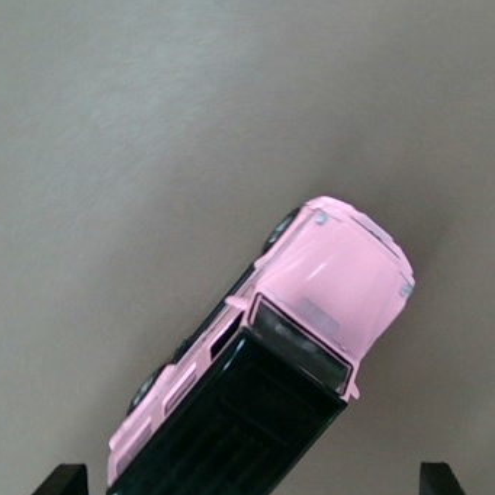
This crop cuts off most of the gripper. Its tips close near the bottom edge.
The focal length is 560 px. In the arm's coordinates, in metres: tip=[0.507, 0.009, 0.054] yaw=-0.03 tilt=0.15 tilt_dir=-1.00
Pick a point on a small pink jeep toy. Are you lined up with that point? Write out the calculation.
Small pink jeep toy: at (219, 424)
Spot straight below the gripper: (253, 447)
Gap right in the picture ~ -0.010 m
Gap up in the picture ~ 0.009 m
Picture right, in the arm's axes = (cos(yaw), sin(yaw)) = (cos(-0.03), sin(-0.03)) = (1.000, -0.030)
Picture up, in the arm's axes = (-sin(yaw), cos(yaw)) = (0.030, 1.000)
Move = gap right * picture right + gap up * picture up = -0.010 * (1.000, -0.030) + 0.009 * (0.030, 1.000) = (-0.010, 0.009) m
Target = tip + move = (0.507, 0.009) + (-0.010, 0.009) = (0.497, 0.018) m
Distance to move = sqrt((-0.010)**2 + 0.009**2) = 0.013 m
Lined up (within 0.02 m)? 0.013 < 0.02, so yes
